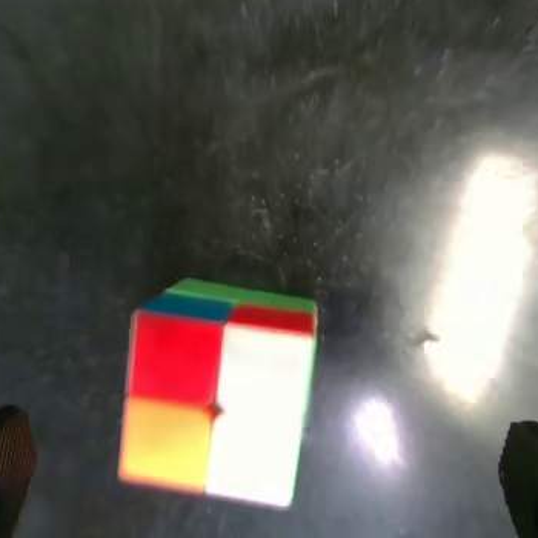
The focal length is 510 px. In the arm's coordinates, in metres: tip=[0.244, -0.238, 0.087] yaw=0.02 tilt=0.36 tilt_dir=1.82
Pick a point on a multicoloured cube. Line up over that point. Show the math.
Multicoloured cube: at (220, 392)
Spot straight below the gripper: (288, 361)
Offset right in the image ≈ -0.018 m
Offset up in the image ≈ -0.010 m
Image right, in the arm's axes = (cos(yaw), sin(yaw)) = (cos(0.02), sin(0.02)) = (1.000, 0.020)
Image up, in the arm's axes = (-sin(yaw), cos(yaw)) = (-0.020, 1.000)
Move = offset right · image right + offset up · image up = -0.018 · (1.000, 0.020) + (-0.010) · (-0.020, 1.000) = (-0.018, -0.010) m
Target = tip + move = (0.244, -0.238) + (-0.018, -0.010) = (0.226, -0.248) m
Length of the move = √((-0.018)² + (-0.010)²) = 0.021 m
Lined up to begin with (within 0.02 m)? 0.021 ≥ 0.02, so no
